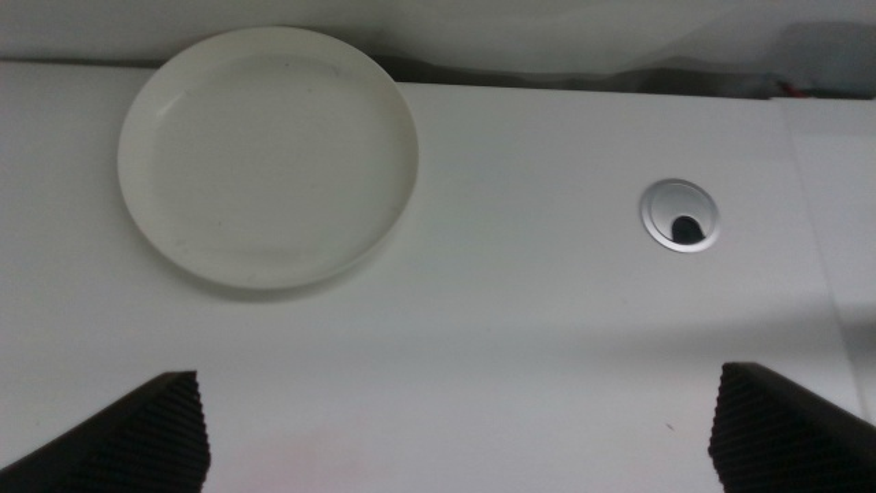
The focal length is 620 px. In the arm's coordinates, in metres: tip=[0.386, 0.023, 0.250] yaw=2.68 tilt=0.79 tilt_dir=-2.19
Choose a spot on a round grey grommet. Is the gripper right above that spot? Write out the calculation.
Round grey grommet: pixel (679, 210)
Going straight down, the gripper lands at: (383, 491)
Gap right in the picture ≈ 0.198 m
Gap up in the picture ≈ 0.183 m
Picture right, in the arm's axes = (cos(yaw), sin(yaw)) = (cos(2.68), sin(2.68)) = (-0.895, 0.445)
Picture up, in the arm's axes = (-sin(yaw), cos(yaw)) = (-0.445, -0.895)
Move = gap right × picture right + gap up × picture up = 0.198 × (-0.895, 0.445) + 0.183 × (-0.445, -0.895) = (-0.259, -0.076) m
New position = tip + move = (0.386, 0.023) + (-0.259, -0.076) = (0.127, -0.053) m
Length of the move = √((-0.259)² + (-0.076)²) = 0.270 m
Lined up (within 0.02 m)? 0.270 ≥ 0.02, so no
